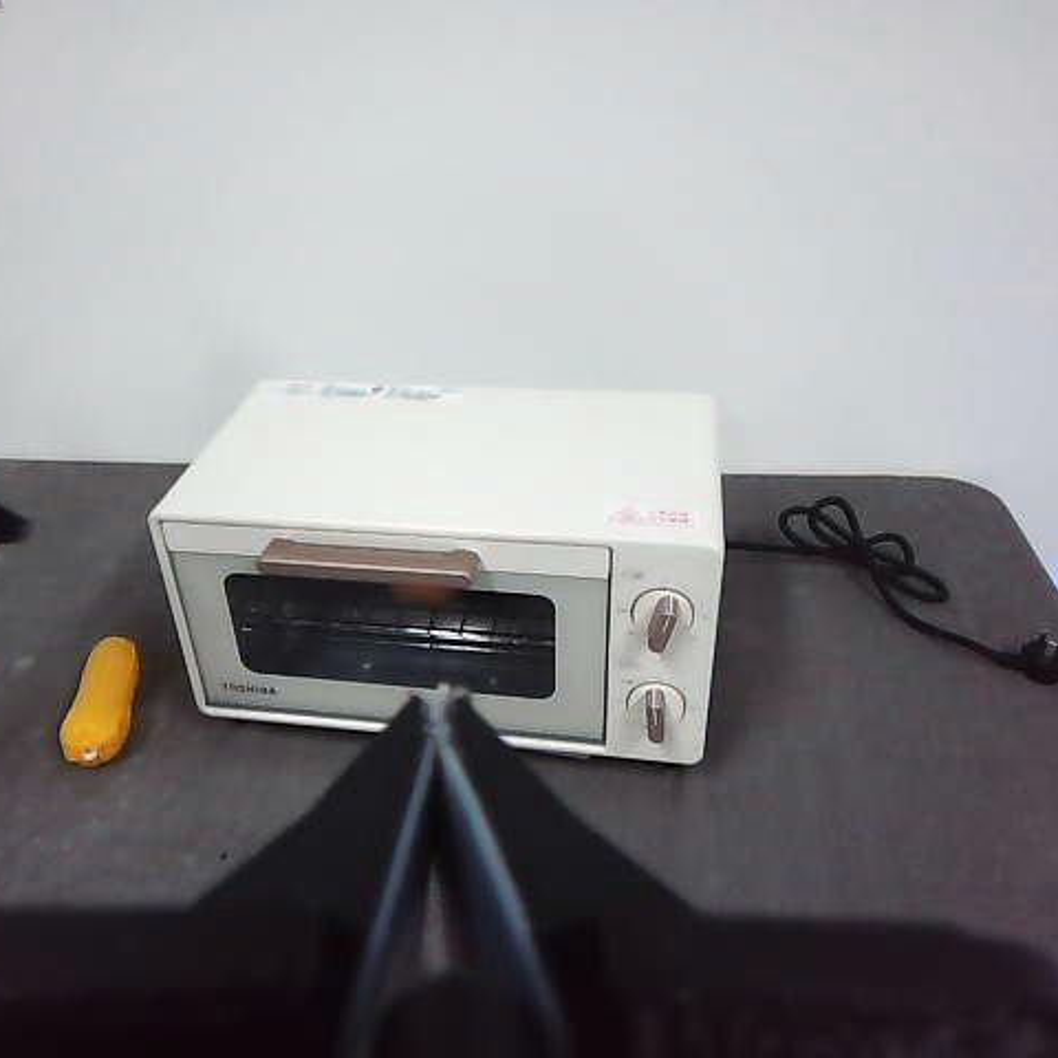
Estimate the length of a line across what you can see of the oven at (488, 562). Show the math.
True size ≈ 35.2 cm
Opposite edges: (153, 534), (720, 582)
Size in the image = √((720 - 153)² + (582 - 534)²) = 569 px
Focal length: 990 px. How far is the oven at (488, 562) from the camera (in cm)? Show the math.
Depth = focal length · true size / size in the image = 990 · 35.2 / 569 = 61.2 cm
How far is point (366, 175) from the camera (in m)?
0.92
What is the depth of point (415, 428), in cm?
70.5
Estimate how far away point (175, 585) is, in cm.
66.1
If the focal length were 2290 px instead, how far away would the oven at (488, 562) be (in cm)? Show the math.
Depth = focal length · true size / size in the image = 2290 · 35.2 / 569 = 141.7 cm
